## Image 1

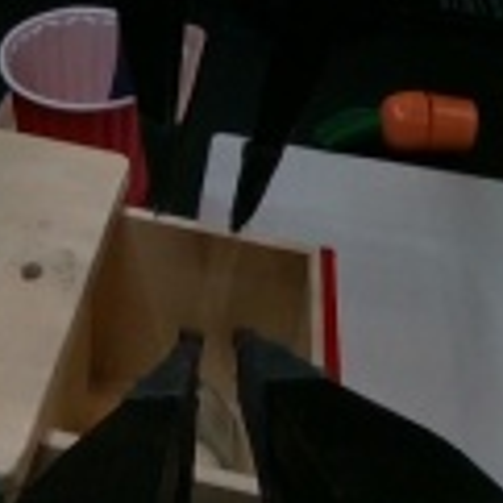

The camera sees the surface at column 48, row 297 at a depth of 242 mm.
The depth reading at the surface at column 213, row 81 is 597 mm.
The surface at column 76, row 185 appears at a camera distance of 287 mm.
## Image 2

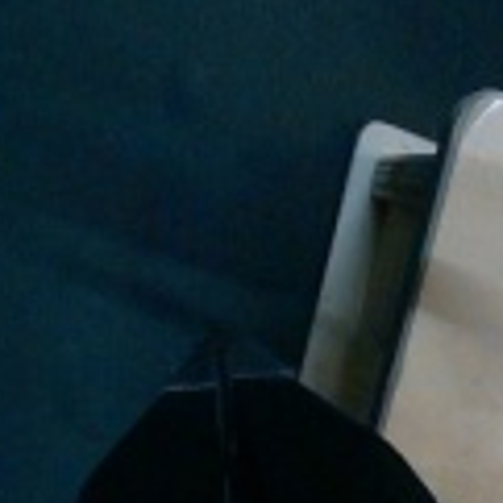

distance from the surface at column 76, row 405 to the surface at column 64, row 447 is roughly 13 mm
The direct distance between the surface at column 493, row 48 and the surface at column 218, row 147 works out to 92 mm.
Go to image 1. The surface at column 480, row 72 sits 654 mm from the camera.
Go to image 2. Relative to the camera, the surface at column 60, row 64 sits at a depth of 216 mm.
